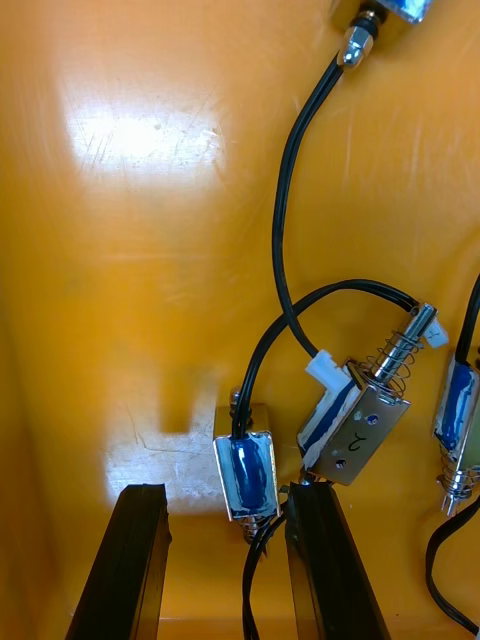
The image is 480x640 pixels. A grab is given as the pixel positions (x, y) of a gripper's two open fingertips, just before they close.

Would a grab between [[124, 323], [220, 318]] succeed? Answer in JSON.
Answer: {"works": false, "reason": "misses"}

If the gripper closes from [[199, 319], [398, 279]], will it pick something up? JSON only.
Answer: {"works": true}

